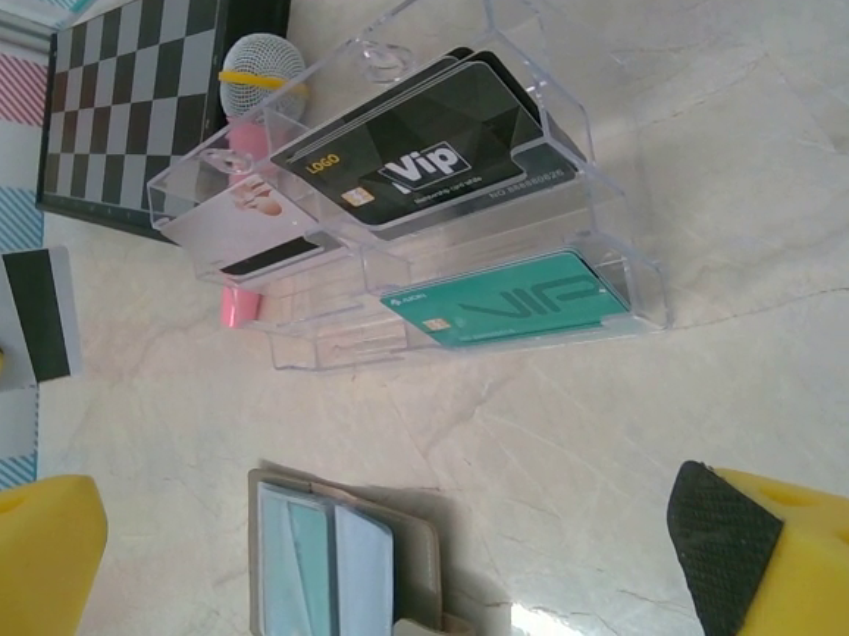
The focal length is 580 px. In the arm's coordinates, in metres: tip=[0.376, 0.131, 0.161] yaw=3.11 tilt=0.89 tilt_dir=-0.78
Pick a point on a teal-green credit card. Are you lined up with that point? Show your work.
Teal-green credit card: at (550, 294)
Where the gripper would land if lowered straight down: (678, 412)
Offset right in the image ≈ -0.030 m
Offset up in the image ≈ 0.042 m
Image right, in the arm's axes = (cos(yaw), sin(yaw)) = (cos(3.11), sin(3.11)) = (-1.000, 0.032)
Image up, in the arm's axes = (-sin(yaw), cos(yaw)) = (-0.032, -1.000)
Move = offset right · image right + offset up · image up = -0.030 · (-1.000, 0.032) + 0.042 · (-0.032, -1.000) = (0.029, -0.043) m
New position = tip + move = (0.376, 0.131) + (0.029, -0.043) = (0.405, 0.088) m
Distance to move = √(0.029² + (-0.043)²) = 0.052 m
Lined up (within 0.02 m)? 0.052 ≥ 0.02, so no
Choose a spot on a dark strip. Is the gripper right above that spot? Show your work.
Dark strip: at (30, 276)
Where the gripper would land if lowered straight down: (678, 412)
Offset right in the image ≈ -0.180 m
Offset up in the image ≈ 0.052 m
Image right, in the arm's axes = (cos(yaw), sin(yaw)) = (cos(3.11), sin(3.11)) = (-1.000, 0.032)
Image up, in the arm's axes = (-sin(yaw), cos(yaw)) = (-0.032, -1.000)
Move = offset right · image right + offset up · image up = -0.180 · (-1.000, 0.032) + 0.052 · (-0.032, -1.000) = (0.178, -0.058) m
New position = tip + move = (0.376, 0.131) + (0.178, -0.058) = (0.554, 0.073) m
Distance to move = √(0.178² + (-0.058)²) = 0.187 m
Lined up (within 0.02 m)? 0.187 ≥ 0.02, so no
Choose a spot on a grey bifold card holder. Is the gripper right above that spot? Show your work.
Grey bifold card holder: at (382, 529)
Where the gripper would land if lowered straight down: (678, 412)
Offset right in the image ≈ -0.133 m
Offset up in the image ≈ -0.064 m
Image right, in the arm's axes = (cos(yaw), sin(yaw)) = (cos(3.11), sin(3.11)) = (-1.000, 0.032)
Image up, in the arm's axes = (-sin(yaw), cos(yaw)) = (-0.032, -1.000)
Move = offset right · image right + offset up · image up = -0.133 · (-1.000, 0.032) + (-0.064) · (-0.032, -1.000) = (0.135, 0.060) m
New position = tip + move = (0.376, 0.131) + (0.135, 0.060) = (0.511, 0.191) m
Distance to move = √(0.135² + 0.060²) = 0.148 m
Lined up (within 0.02 m)? 0.148 ≥ 0.02, so no
